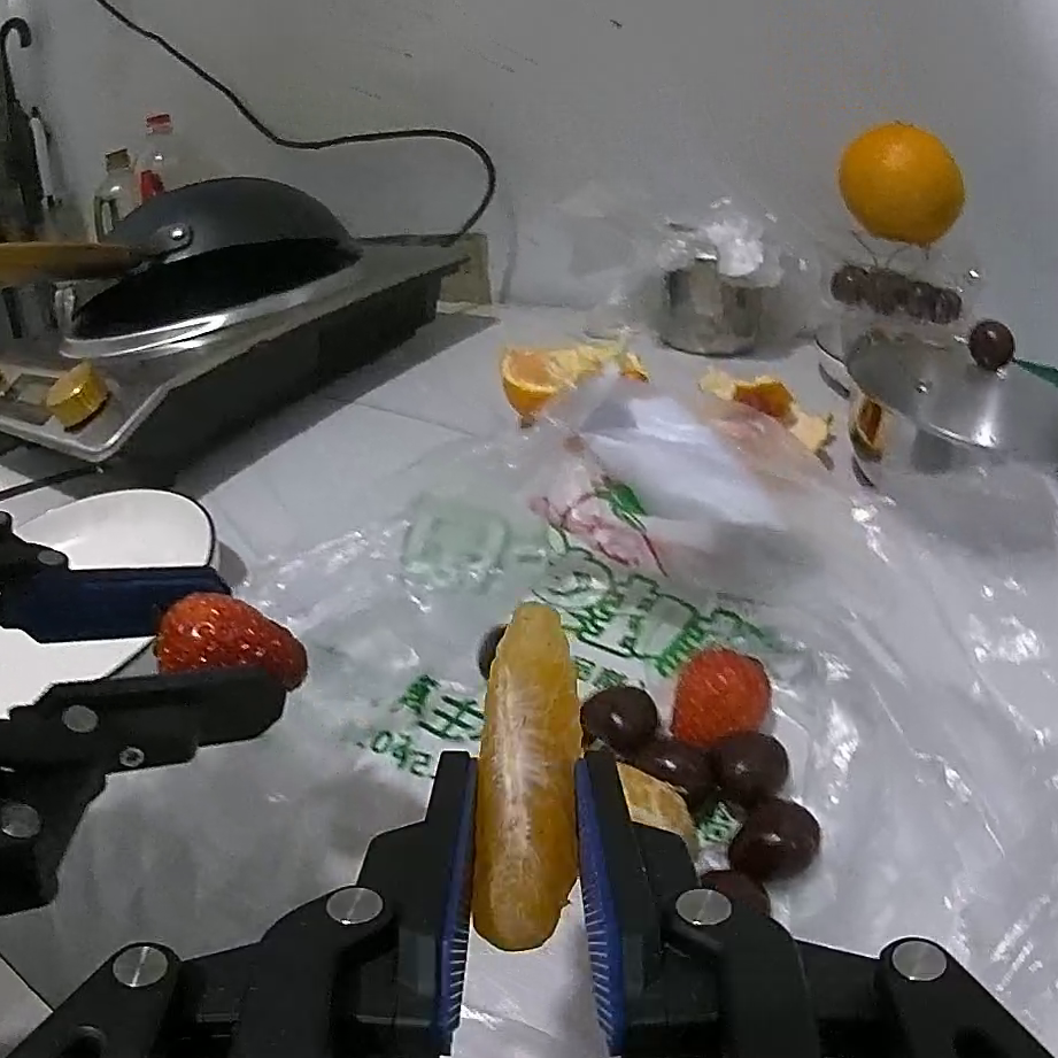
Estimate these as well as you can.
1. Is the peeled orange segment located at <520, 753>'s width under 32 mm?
Yes
